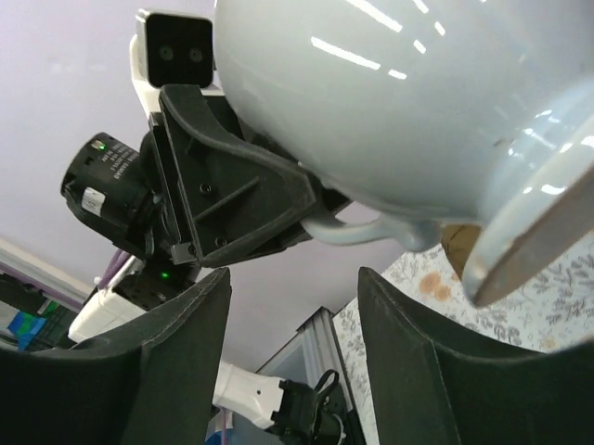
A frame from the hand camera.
Operator: Where is the white mug left-right relative to the gripper fingers, and how far?
A) 3.1 centimeters right B) 3.1 centimeters left
Robot: A
Operator: From where this photo was taken, how far away is the white mug?
A) 3.6 centimeters B) 10.7 centimeters C) 5.2 centimeters D) 7.5 centimeters
Robot: D
